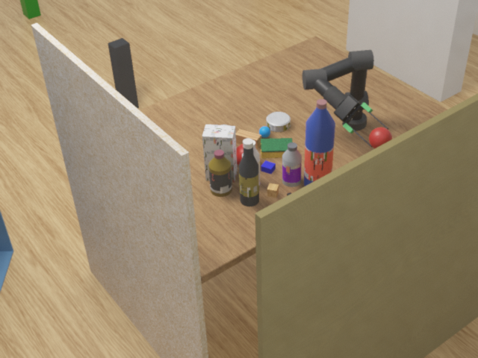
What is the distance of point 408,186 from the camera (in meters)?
1.846

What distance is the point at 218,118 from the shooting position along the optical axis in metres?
2.578

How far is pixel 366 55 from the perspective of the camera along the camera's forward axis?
2.314 m

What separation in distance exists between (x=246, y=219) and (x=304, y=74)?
20.58 inches

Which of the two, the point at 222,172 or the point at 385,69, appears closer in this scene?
the point at 222,172

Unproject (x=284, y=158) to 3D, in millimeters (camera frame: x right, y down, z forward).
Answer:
(143, -64, 2217)

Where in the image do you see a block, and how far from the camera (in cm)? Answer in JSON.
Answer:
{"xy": [246, 134], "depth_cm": 242.7}

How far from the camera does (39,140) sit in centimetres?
364.4

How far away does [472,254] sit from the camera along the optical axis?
2.344 meters

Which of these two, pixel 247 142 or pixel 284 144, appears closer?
pixel 247 142

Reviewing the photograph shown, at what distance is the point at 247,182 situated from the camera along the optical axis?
214.3cm

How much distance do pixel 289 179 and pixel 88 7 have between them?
3032mm

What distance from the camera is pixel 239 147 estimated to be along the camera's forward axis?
2326mm

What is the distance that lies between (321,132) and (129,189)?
0.590 meters

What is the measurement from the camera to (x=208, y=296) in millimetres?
2809

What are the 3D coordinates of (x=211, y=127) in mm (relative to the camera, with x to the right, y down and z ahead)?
(-85, -162, 2228)

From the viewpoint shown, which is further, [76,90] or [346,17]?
[346,17]

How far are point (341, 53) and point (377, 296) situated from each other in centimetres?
119.9
